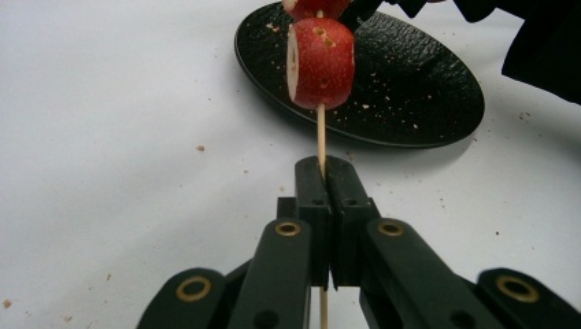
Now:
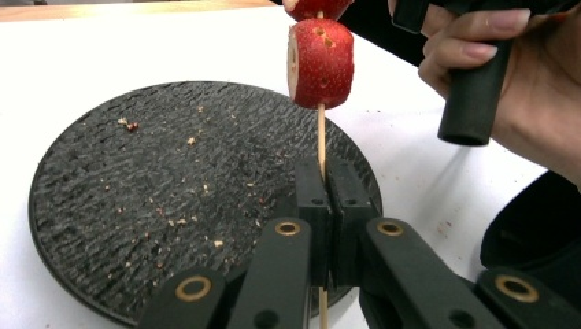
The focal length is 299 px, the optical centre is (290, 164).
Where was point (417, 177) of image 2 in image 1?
[496, 82]
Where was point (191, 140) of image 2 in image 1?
hidden
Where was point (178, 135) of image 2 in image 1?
hidden
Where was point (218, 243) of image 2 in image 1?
[365, 106]
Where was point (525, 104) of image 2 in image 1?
out of view
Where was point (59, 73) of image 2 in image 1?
out of view
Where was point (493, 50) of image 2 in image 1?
out of view
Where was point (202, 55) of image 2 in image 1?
out of view
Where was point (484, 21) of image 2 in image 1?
out of view
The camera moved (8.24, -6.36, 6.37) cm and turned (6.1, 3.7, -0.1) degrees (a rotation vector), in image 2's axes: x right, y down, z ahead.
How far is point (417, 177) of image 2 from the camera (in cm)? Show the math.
Same point in image 1: (496, 82)
Lens distortion: small
Without the rotation = (496, 82) rotated by (-6.1, -3.7, 0.1) degrees = (465, 118)
Disparity in y = 118 - 177 = -59 px
Pixels from centre = 118 - 164 = -46 px
Depth = (focal length · move down - pixels from centre · move ahead) / disparity = (299 · (-6.36) - (-46) · 6.37) / (-59) = (-1901.64 - (-293.02)) / (-59) = -1608.62 / (-59) = 27.3 cm
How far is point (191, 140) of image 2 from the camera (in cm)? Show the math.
Same point in image 1: hidden, so can't triangulate
Estimated depth ≈ 22.1 cm
